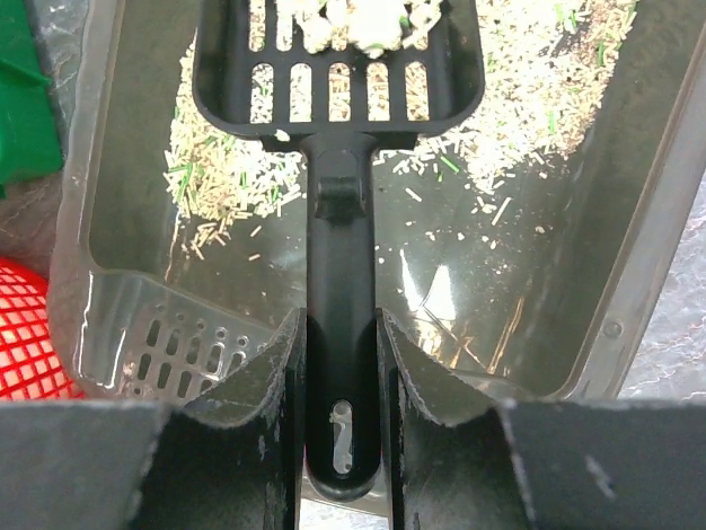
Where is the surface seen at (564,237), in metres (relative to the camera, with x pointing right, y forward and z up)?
(0.116, 0.241, 0.015)

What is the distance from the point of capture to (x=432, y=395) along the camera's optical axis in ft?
0.265

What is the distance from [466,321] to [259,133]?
16.2cm

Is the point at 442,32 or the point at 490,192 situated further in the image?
the point at 490,192

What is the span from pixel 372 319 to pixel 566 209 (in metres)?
0.162

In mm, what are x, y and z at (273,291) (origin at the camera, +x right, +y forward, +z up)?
(-47, 260, -16)

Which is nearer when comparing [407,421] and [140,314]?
[407,421]

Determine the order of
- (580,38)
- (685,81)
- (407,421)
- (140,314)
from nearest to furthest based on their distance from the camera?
(407,421) → (685,81) → (140,314) → (580,38)

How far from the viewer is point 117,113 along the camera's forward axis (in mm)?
190

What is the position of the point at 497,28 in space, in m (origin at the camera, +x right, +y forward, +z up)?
(0.078, 0.236, 0.127)

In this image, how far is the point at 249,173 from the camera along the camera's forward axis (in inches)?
10.05

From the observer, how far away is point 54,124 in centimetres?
26.4

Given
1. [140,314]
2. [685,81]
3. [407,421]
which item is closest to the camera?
[407,421]

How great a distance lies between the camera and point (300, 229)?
10.08 inches

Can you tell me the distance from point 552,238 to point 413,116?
0.132 meters

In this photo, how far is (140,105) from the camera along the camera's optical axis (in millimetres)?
215

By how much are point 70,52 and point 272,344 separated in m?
0.260

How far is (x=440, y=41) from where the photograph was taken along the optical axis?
16.1 centimetres

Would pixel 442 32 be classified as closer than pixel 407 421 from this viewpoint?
No

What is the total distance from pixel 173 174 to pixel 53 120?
0.085 metres

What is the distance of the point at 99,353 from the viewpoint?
191mm

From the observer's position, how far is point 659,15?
21.9cm

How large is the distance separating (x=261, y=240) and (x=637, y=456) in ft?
0.788
